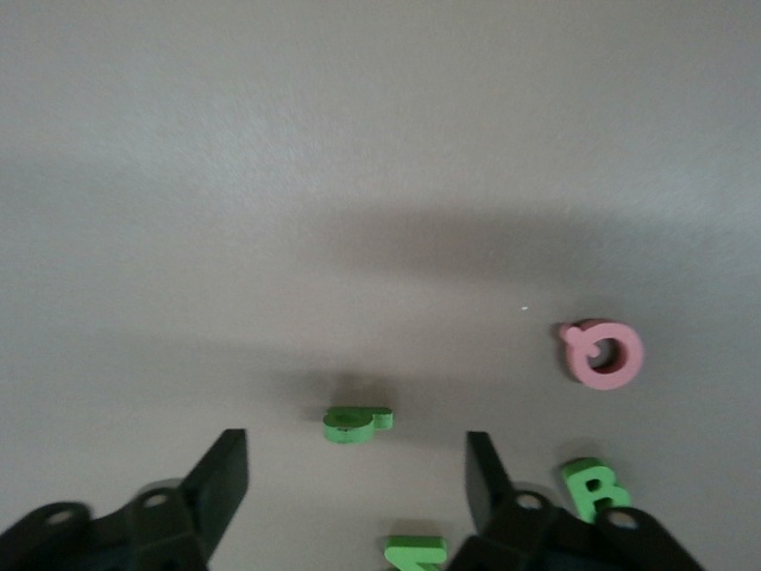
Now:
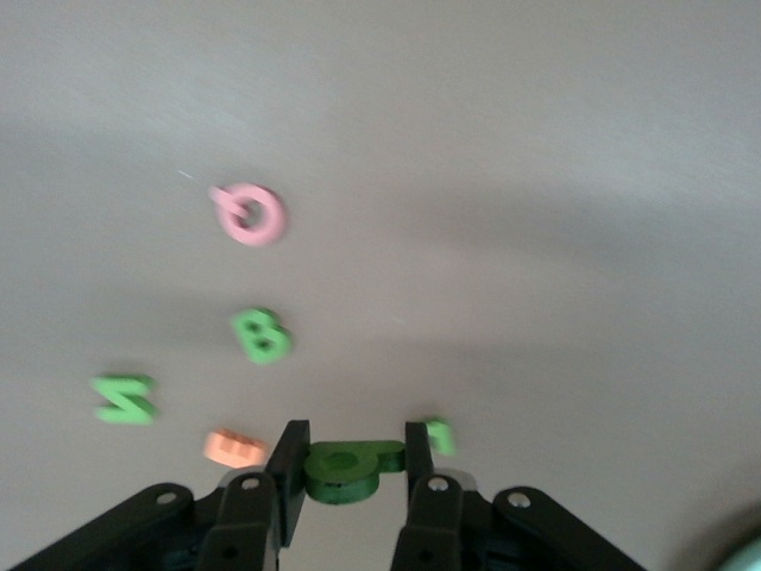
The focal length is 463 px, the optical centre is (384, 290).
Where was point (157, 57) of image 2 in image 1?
[516, 179]
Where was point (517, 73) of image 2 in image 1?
out of view
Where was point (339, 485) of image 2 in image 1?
moved
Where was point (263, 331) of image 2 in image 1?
[604, 489]
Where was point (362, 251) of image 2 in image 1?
[730, 394]
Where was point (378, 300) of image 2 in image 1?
[743, 450]
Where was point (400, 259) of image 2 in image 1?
out of view
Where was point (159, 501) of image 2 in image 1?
on the gripper
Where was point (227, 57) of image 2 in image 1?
[599, 178]
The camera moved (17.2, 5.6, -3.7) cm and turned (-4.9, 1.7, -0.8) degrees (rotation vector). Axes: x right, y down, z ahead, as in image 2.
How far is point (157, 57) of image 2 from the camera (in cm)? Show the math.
In image 1: (516, 179)
Lens distortion: small
Corrected for the turn = (516, 179) rotated by (4.9, -1.7, 0.8) degrees = (506, 139)
Disparity in x = 506 − 157 = 349 px
Pixels from centre = 506 − 384 = 122 px
Depth = (focal length × move right − pixels from centre × move ahead) / disparity = (463 × 17.2 − 122 × (-3.7)) / 349 = (7963.6 − (-451.4)) / 349 = 8415 / 349 = 24.1 cm
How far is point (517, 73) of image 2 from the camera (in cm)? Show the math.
In image 1: out of view, so can't triangulate
Depth ≈ 24.0 cm
